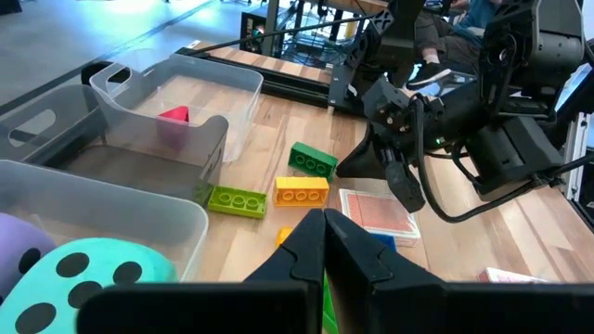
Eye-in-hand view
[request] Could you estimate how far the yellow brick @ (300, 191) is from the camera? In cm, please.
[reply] About 36.1 centimeters
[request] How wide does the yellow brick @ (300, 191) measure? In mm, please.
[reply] About 38 millimeters
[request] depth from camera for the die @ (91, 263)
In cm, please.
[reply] About 18.9 centimeters
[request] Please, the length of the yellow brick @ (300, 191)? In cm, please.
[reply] About 6.6 centimeters
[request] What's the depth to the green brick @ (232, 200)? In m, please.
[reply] About 0.355 meters
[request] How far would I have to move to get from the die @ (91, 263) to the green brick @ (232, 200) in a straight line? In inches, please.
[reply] About 6.9 inches
